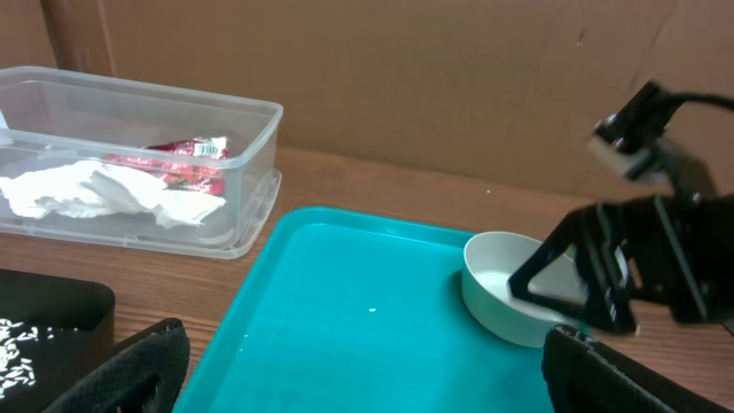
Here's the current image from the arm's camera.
> How far is the red snack wrapper from where the picture was taken (centimeters)? Tell me briefly.
Along the camera's viewing axis, the red snack wrapper is 32.0 centimeters out.
> quick check: the tray seen at 350,336 left or right of the tool tip
Tell me briefly.
Measured against the claw, the tray seen at 350,336 lies left.
> In order to align with the red snack wrapper, should the arm translate left or right? Tell me briefly.
Aligning the TCP with the red snack wrapper requires a shift to the left.
> Going 9 centimeters along the direction the fingers point: short of the tray seen at 350,336 still? Yes or no?
yes
